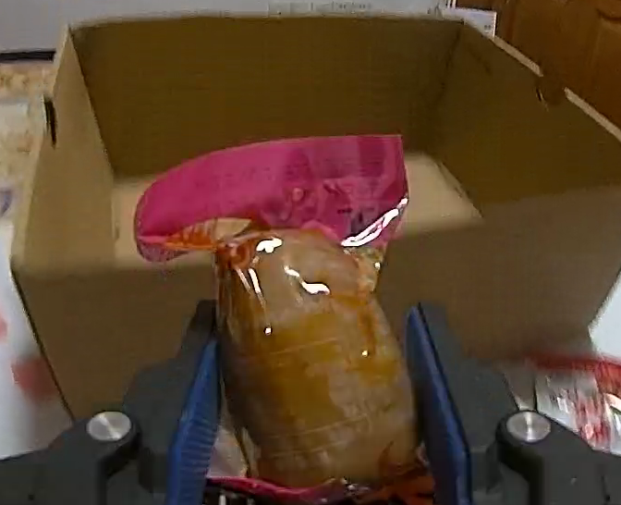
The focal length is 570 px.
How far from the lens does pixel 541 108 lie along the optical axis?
0.345 metres

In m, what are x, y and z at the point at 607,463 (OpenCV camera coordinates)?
(0.045, 0.034, 0.074)

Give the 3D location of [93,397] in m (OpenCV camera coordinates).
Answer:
(-0.092, 0.064, 0.226)

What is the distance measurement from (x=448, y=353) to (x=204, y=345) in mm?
46

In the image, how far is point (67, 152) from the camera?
0.913 feet

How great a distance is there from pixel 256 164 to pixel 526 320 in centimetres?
22.0

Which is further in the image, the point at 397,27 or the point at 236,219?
the point at 397,27

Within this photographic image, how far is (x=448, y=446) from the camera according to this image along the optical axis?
0.084 metres

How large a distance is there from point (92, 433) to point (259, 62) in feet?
1.147

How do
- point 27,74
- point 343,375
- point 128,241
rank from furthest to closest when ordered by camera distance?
point 27,74
point 128,241
point 343,375

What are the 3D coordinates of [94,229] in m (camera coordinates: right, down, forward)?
(-0.125, -0.011, 0.314)

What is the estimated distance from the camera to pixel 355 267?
11.0 cm

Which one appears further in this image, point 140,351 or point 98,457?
point 140,351

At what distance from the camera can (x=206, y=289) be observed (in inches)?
7.69

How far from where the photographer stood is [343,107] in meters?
0.433

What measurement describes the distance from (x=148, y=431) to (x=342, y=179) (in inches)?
2.59

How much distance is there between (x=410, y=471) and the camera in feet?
0.322

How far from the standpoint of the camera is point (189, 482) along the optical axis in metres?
0.082

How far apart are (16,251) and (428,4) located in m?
2.339

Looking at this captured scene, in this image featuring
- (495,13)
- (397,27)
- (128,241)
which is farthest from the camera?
(495,13)

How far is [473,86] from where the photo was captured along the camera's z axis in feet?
1.354

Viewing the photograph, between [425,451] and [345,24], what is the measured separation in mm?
354
